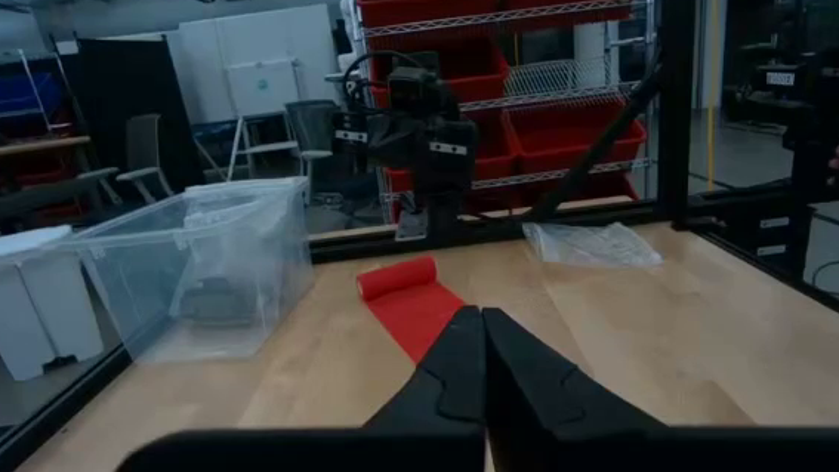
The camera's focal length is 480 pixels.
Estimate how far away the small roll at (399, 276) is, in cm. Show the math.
True span: about 10.5 cm
Edges: (358, 289), (436, 266)
Apparent span = sqrt((436 - 358)^2 + (289 - 266)^2) = 81 px
Distance = focal length * true span / apparent span = 480 * 10.5 / 81 = 62.2 cm
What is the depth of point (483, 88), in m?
1.97
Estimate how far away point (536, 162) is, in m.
2.05
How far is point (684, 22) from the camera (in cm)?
65.6
